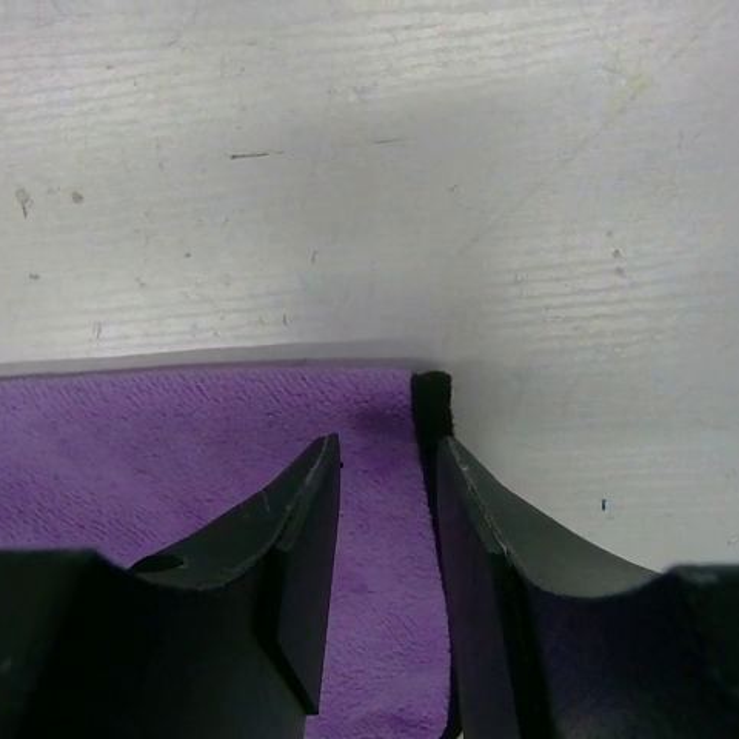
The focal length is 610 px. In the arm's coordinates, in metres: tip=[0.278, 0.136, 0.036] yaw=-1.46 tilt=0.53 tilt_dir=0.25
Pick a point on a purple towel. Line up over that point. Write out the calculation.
Purple towel: at (111, 462)
Where the gripper would land: (393, 417)
Error right in the image ≈ -0.084 m
Error up in the image ≈ -0.017 m
Image right, in the arm's axes = (cos(yaw), sin(yaw)) = (cos(-1.46), sin(-1.46)) = (0.111, -0.994)
Image up, in the arm's axes = (-sin(yaw), cos(yaw)) = (0.994, 0.111)
Move = error right * image right + error up * image up = -0.084 * (0.111, -0.994) + (-0.017) * (0.994, 0.111) = (-0.026, 0.082) m
Target = tip + move = (0.278, 0.136) + (-0.026, 0.082) = (0.252, 0.218) m
Length of the move = sqrt((-0.026)^2 + 0.082^2) = 0.086 m
Lined up before the move (within 0.02 m)? 0.086 >= 0.02, so no
